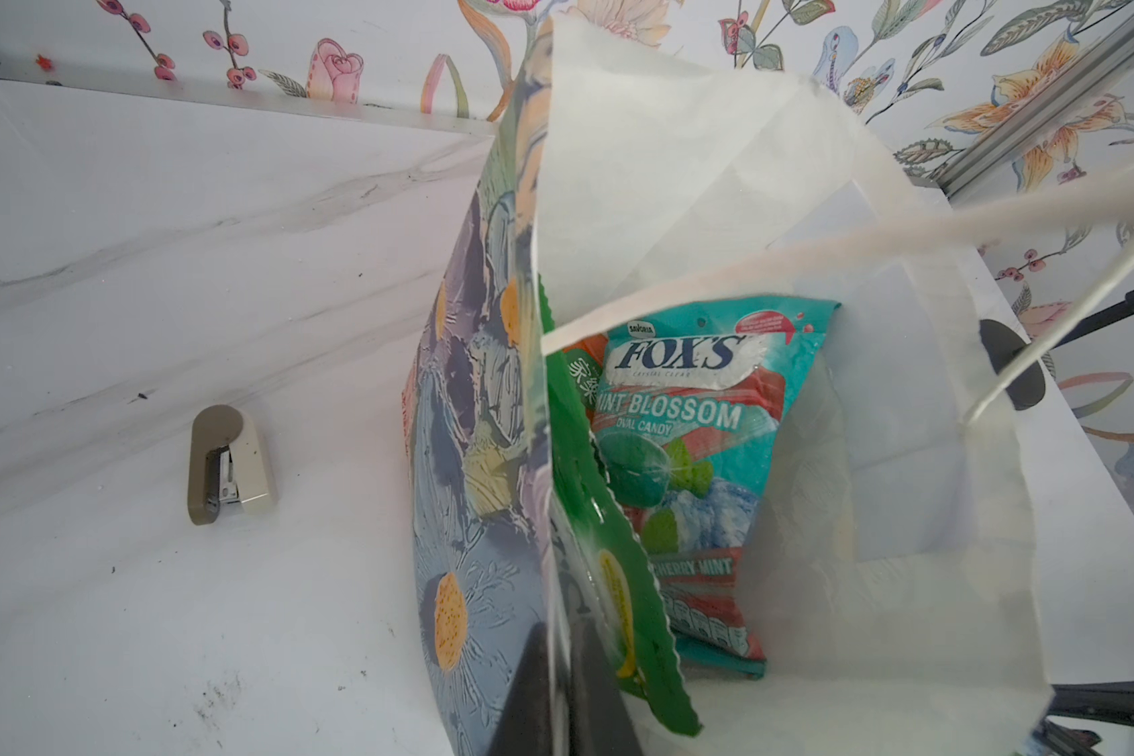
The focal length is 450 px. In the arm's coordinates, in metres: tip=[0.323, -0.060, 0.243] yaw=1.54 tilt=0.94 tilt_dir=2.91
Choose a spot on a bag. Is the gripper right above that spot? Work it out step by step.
Bag: at (728, 175)
Where the gripper would land: (464, 632)
Error right in the image ≈ 0.068 m
Error up in the image ≈ 0.152 m
Image right, in the arm's axes = (cos(yaw), sin(yaw)) = (cos(1.54), sin(1.54)) = (0.031, 1.000)
Image up, in the arm's axes = (-sin(yaw), cos(yaw)) = (-1.000, 0.031)
Move = error right * image right + error up * image up = 0.068 * (0.031, 1.000) + 0.152 * (-1.000, 0.031) = (-0.150, 0.073) m
New position = tip + move = (0.323, -0.060) + (-0.150, 0.073) = (0.173, 0.013) m
Length of the move = sqrt((-0.150)^2 + 0.073^2) = 0.167 m
Lined up (within 0.02 m)? 0.167 >= 0.02, so no
